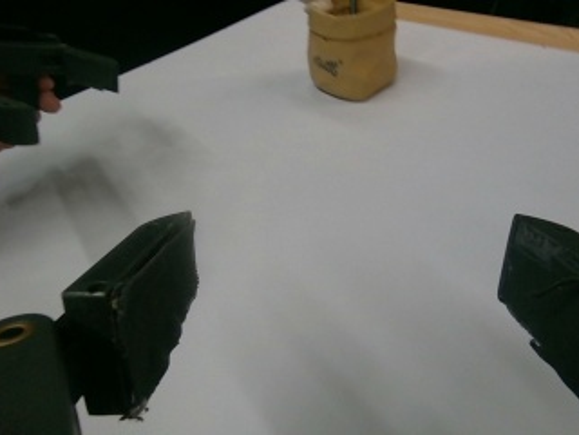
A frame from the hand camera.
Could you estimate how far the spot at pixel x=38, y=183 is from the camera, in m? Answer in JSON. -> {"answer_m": 0.372}
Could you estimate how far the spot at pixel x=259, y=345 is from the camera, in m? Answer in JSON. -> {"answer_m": 0.208}
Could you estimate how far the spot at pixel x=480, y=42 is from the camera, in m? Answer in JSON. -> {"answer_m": 0.397}
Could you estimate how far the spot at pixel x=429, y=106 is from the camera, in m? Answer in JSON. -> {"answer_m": 0.332}
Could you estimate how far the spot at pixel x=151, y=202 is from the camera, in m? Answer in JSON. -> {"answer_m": 0.316}
